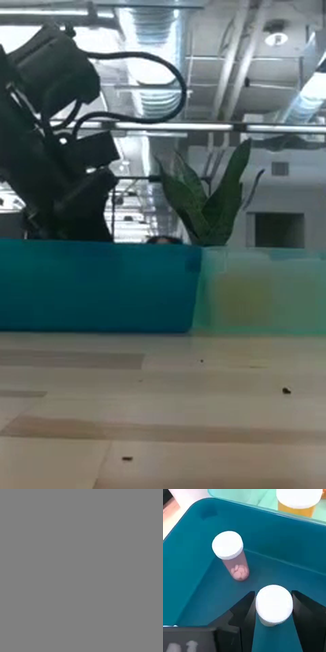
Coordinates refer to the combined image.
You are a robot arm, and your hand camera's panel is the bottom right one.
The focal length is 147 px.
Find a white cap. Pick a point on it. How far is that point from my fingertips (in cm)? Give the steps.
Where the fingertips would meet: pixel (273, 597), depth: about 11.0 cm
White cap: pixel (274, 605), depth: about 10.3 cm
Ahead = object depth - fingertip depth = 10.3 - 11.0 = -0.7 cm
Right of the fingertips: about 0.0 cm
Down from the fingertips: about 0.4 cm
Total distance = sqrt(ahead^2 + right^2 + down^2) = sqrt((-0.7)^2 + 0.0^2 + 0.4^2) = 0.8 cm
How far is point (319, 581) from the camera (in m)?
0.178
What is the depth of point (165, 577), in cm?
13.8
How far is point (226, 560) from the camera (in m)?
0.134
